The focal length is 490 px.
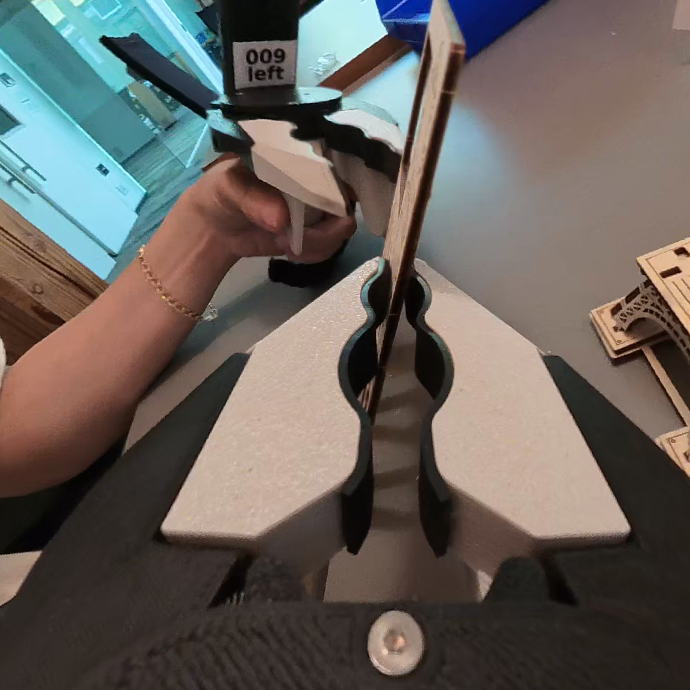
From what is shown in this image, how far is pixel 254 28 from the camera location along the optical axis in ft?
0.876

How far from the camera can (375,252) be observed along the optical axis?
12.68 inches

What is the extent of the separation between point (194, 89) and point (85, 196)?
12.467 feet

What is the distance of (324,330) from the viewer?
102 mm

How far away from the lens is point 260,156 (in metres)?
0.219

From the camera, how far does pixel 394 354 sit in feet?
0.811

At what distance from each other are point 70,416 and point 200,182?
0.597 feet

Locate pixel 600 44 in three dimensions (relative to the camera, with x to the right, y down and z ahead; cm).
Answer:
(19.1, -22.6, 32.6)

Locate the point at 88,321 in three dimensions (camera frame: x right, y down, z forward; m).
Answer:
(-0.177, -0.020, 0.362)

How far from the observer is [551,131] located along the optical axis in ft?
0.957

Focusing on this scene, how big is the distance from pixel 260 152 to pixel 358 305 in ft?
0.465

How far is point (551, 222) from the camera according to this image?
23.8cm

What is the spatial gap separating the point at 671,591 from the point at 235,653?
0.050 m

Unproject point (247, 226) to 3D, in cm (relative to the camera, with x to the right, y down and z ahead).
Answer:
(-6.0, -7.8, 31.2)

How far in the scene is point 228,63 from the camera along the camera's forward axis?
28.1cm

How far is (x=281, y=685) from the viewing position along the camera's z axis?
51mm

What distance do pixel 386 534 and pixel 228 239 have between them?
0.741 ft
